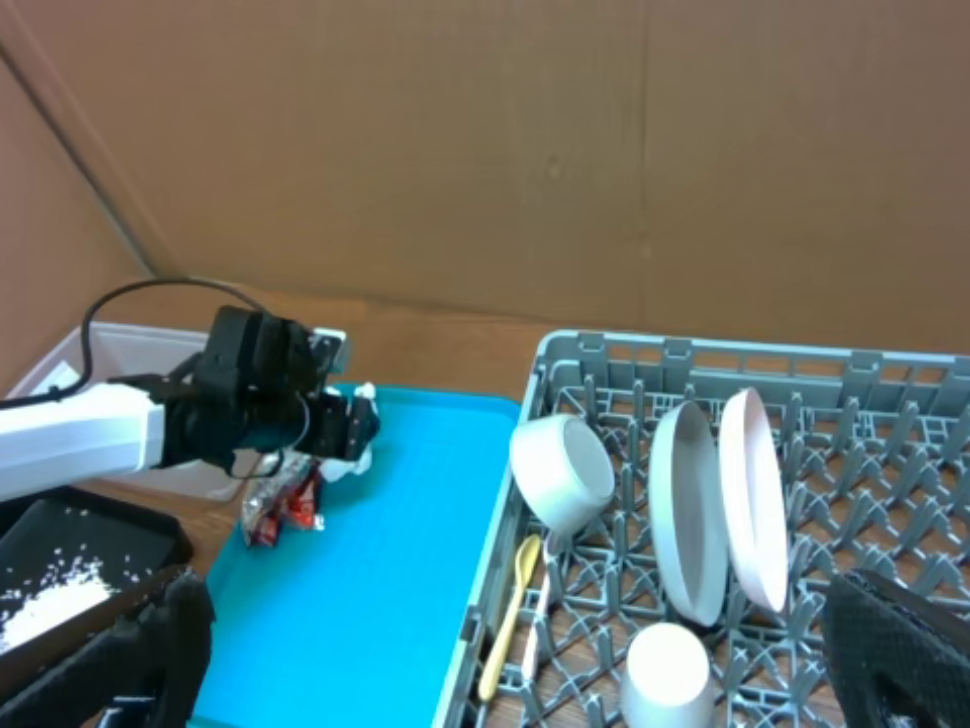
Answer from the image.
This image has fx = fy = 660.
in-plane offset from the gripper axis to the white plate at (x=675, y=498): 122 millimeters right; 237 millimeters down
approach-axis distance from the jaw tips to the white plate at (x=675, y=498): 347 millimeters
